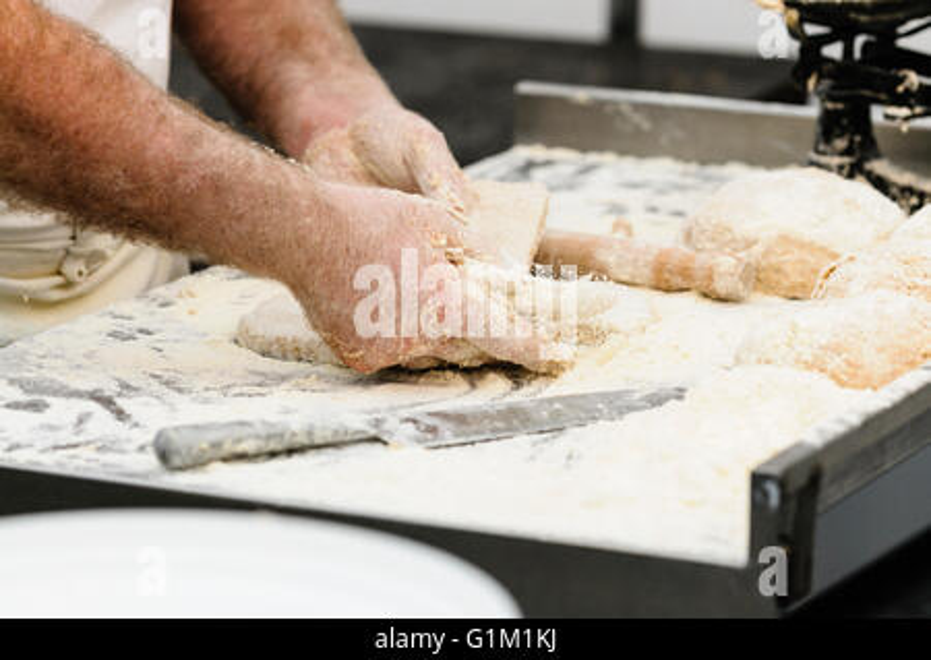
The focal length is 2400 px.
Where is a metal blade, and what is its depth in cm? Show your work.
Pixel: (514, 416)
Endpoints: (373, 433), (683, 396)
Size in the image = √((683 - 373)² + (433 - 396)²) = 312 px
Real size ≈ 18.9 cm
Distance from the camera = focal length × real size / size in the image = 2400 × 18.9 / 312 = 145.4 cm
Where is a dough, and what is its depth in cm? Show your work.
Pixel: (522, 298)
Endpoints: (236, 340), (613, 307)
Size in the image = √((613 - 236)² + (340 - 307)²) = 378 px
Real size ≈ 25.6 cm
Distance from the camera = focal length × real size / size in the image = 2400 × 25.6 / 378 = 162.5 cm
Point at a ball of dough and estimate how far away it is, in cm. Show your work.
Pixel: (791, 224)
Endpoints: (683, 234), (903, 218)
Size in the image = √((903 - 683)² + (234 - 218)²) = 221 px
Real size ≈ 16.4 cm
Distance from the camera = focal length × real size / size in the image = 2400 × 16.4 / 221 = 178.1 cm
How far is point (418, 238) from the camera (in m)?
1.556
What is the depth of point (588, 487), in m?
1.365
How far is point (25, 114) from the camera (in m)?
1.459
